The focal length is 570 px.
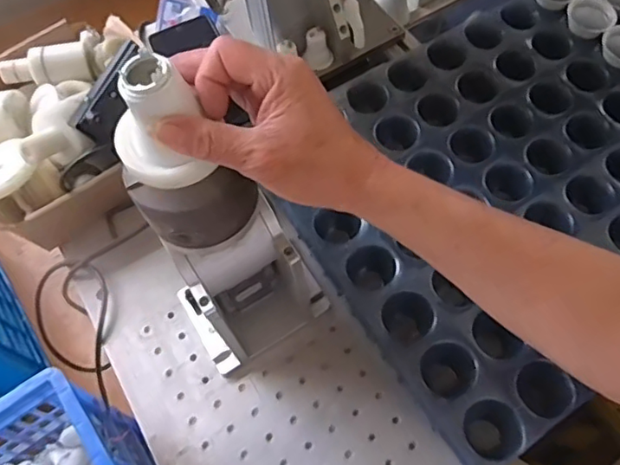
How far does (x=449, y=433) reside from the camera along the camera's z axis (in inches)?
17.29

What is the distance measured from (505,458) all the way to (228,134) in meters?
0.312

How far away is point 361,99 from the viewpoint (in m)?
0.589

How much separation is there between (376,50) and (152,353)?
412 mm

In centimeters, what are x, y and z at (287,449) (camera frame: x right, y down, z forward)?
(-1.8, 18.7, 50.7)

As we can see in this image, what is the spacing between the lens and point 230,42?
1.005 ft

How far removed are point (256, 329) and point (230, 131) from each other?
0.897 ft

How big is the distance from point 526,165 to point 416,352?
8.79 inches

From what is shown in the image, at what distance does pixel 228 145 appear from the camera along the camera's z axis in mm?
307

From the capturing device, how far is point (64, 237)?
0.583m

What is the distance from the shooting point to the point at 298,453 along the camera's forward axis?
0.505 m

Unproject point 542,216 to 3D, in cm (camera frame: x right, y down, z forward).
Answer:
(21.9, -1.5, 52.2)

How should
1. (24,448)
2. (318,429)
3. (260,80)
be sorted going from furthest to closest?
(24,448) > (318,429) > (260,80)

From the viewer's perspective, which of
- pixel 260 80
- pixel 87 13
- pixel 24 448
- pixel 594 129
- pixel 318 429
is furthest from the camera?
pixel 87 13

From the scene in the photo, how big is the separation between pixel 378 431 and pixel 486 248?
0.243 meters

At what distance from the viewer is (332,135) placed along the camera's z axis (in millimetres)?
318

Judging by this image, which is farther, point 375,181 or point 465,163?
point 465,163

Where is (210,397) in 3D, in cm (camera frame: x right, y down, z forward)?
(-8.8, 14.8, 53.1)

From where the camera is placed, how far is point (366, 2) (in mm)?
625

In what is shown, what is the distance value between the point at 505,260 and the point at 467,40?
1.230 feet

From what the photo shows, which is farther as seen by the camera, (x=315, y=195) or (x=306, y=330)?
(x=306, y=330)

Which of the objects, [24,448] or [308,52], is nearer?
[308,52]

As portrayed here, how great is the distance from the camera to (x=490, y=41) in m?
0.620
